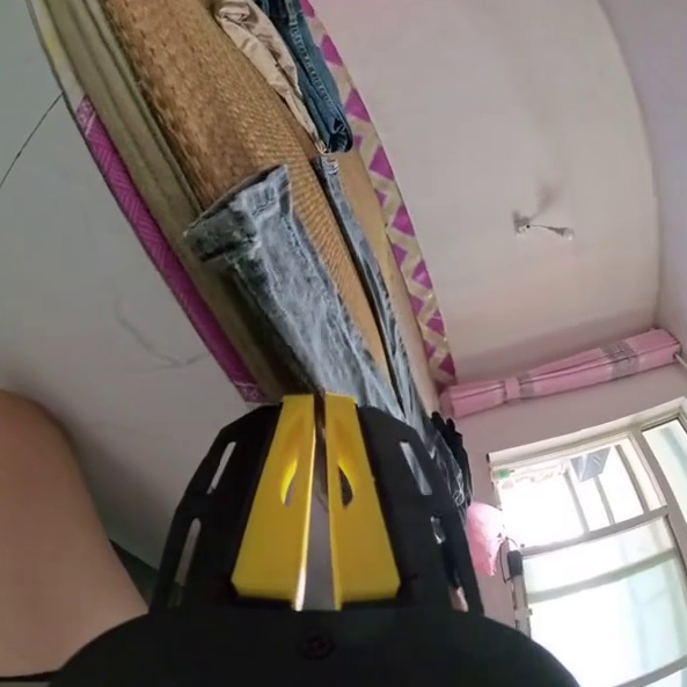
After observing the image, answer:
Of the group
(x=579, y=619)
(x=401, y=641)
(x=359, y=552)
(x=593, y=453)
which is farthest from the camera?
(x=593, y=453)

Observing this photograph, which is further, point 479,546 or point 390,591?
point 479,546

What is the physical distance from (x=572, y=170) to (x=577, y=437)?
1.821 metres

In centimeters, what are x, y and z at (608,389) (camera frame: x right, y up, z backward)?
(209.0, -28.5, -207.8)

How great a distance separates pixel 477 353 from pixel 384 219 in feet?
4.267

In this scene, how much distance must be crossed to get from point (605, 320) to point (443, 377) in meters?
1.490

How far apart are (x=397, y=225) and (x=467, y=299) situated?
0.747m

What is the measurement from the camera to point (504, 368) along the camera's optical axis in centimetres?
257.2

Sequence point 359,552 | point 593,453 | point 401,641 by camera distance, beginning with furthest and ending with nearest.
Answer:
1. point 593,453
2. point 359,552
3. point 401,641

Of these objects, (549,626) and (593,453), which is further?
(593,453)

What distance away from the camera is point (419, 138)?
173.3 centimetres

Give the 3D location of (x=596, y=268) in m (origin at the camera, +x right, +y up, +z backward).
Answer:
(1.881, 0.621, -2.027)

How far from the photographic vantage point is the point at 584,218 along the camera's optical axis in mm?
1858

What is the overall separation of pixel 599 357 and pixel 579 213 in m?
1.097

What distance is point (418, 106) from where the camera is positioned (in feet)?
5.336

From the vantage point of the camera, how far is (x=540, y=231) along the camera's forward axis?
1957 millimetres

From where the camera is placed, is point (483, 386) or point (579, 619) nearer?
point (579, 619)

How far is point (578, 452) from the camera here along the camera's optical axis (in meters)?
1.936

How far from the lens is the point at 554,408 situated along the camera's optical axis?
2.141 metres

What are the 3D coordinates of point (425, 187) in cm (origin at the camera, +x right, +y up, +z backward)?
(50.9, 97.1, -189.4)

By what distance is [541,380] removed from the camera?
7.289 feet

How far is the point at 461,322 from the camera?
240.2cm

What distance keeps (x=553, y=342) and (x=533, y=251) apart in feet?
2.632
